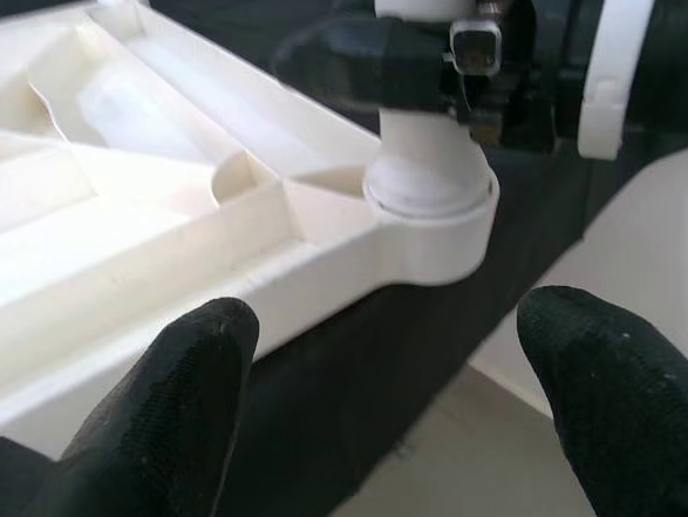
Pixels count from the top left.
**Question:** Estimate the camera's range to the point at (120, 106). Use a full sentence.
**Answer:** By my estimate, the point at (120, 106) is 33.4 cm from the camera.

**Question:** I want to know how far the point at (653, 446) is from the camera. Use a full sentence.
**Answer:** Measured from the camera, the point at (653, 446) is 6.3 cm away.

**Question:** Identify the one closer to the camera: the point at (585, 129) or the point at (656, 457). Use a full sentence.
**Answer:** Of the point at (585, 129) and the point at (656, 457), the camera is closer to the point at (656, 457).

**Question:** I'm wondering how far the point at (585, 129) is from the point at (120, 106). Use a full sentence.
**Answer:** Going straight from the point at (120, 106) to the point at (585, 129) covers 31.3 cm.

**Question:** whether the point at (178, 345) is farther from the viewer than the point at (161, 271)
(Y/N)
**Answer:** N

